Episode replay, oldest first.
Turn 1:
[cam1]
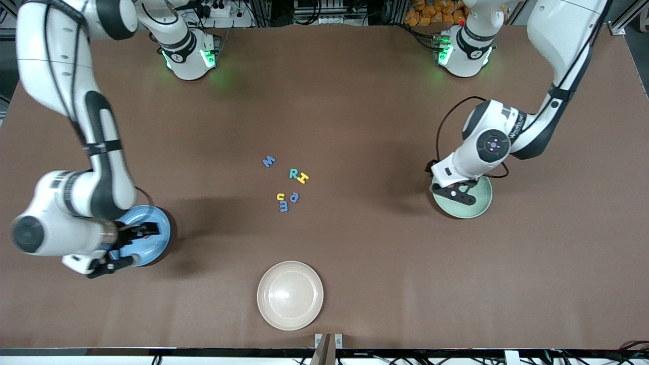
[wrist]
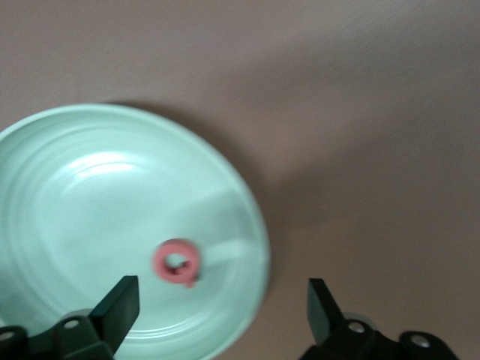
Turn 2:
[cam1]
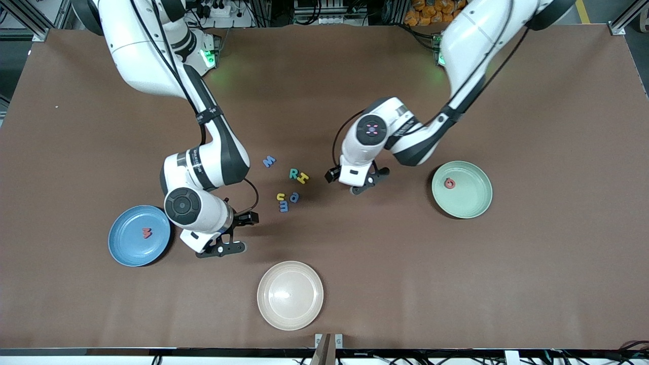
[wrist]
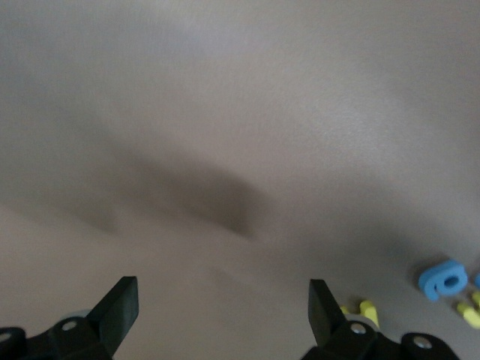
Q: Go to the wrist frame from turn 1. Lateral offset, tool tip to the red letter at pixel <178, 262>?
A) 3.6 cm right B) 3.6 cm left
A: B
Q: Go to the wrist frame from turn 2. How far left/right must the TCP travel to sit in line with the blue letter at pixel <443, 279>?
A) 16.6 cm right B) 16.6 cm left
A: A
